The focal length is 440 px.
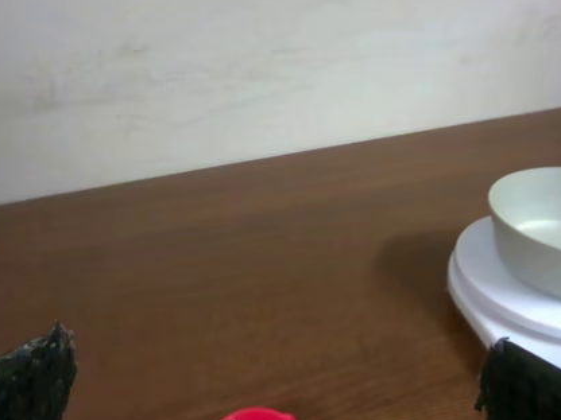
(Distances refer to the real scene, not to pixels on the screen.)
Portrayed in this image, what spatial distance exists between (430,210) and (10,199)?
0.54m

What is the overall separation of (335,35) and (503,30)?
9.84 inches

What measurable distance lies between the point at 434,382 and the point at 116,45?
1.626 ft

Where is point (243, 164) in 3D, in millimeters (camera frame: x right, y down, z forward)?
(-52, -64, 622)

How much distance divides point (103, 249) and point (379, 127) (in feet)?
1.36

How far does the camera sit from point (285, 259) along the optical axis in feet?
1.37

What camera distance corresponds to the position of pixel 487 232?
0.35 meters

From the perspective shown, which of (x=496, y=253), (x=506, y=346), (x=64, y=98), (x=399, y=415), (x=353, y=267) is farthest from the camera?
(x=64, y=98)

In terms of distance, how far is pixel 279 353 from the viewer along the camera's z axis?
320 mm

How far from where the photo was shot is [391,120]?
64.5 centimetres

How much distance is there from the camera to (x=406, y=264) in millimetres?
393

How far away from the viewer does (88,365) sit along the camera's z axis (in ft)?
1.07

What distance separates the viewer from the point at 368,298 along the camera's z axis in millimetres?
359

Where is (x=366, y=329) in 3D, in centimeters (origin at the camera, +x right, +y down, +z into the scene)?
(6.5, 9.0, 33.0)

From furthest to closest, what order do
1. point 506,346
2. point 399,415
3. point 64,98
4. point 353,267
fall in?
point 64,98 > point 353,267 > point 399,415 > point 506,346

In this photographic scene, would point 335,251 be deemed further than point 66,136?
No

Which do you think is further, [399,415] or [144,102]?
[144,102]

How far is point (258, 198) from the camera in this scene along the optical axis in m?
0.53

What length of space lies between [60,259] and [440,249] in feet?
1.25

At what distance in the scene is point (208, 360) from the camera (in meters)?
0.32

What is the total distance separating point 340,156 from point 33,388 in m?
0.56

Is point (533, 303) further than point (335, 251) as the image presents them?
No

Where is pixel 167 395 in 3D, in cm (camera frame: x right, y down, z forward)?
(-7.6, 12.6, 29.7)
